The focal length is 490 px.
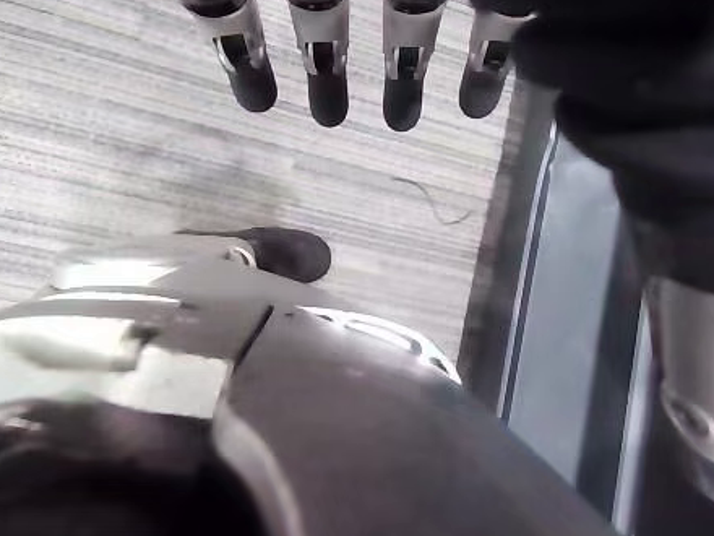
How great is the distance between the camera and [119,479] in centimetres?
9.1

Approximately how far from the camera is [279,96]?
23.06 inches

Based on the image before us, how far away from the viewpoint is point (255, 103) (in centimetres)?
16.2

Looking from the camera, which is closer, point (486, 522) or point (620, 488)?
point (486, 522)

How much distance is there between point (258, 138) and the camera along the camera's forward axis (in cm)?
58.3

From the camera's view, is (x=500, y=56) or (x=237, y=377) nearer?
(x=237, y=377)

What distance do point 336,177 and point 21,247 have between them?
1.138 ft

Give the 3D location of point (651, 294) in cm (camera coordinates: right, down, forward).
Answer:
(4.9, 0.4, 8.0)

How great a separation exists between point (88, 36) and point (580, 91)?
621mm

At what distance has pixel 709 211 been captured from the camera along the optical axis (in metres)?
0.062

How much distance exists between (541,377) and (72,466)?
490 millimetres

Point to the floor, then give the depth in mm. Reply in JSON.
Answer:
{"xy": [13, 77], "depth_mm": 533}

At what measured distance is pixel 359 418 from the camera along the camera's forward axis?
10.0 cm

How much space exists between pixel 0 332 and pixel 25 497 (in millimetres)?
60

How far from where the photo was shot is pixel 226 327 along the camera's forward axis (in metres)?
0.134

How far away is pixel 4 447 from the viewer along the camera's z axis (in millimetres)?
95

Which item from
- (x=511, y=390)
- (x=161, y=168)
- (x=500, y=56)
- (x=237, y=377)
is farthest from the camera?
(x=161, y=168)

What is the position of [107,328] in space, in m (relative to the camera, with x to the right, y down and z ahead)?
(-0.060, 0.014, 0.124)
